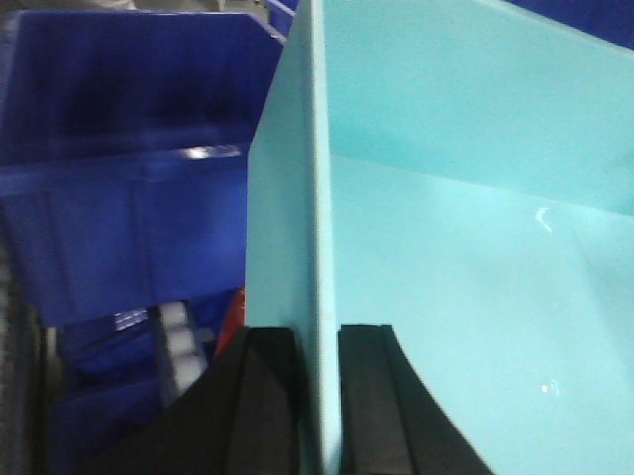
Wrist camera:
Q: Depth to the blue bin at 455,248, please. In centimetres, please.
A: 25.2 centimetres from the camera.
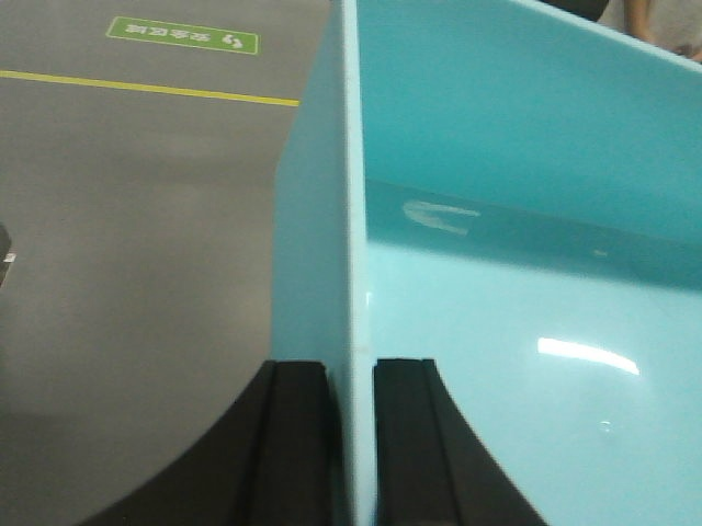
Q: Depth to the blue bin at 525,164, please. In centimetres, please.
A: 28.2 centimetres from the camera.
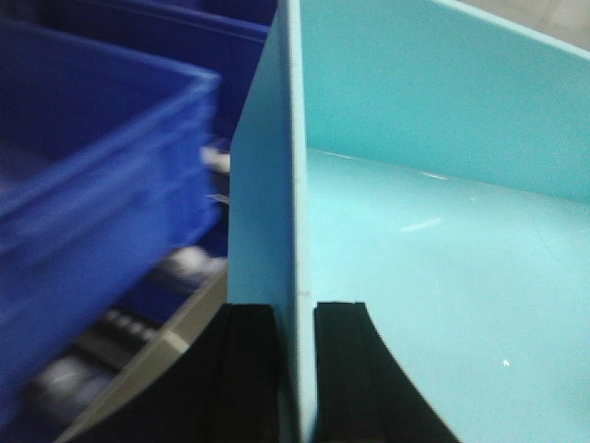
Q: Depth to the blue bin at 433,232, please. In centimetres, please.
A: 25.2 centimetres from the camera.
